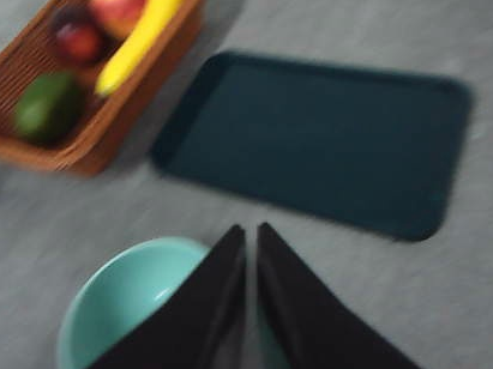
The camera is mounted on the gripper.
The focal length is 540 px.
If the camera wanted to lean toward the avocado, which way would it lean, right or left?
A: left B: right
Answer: A
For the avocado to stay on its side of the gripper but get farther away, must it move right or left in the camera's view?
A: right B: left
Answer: B
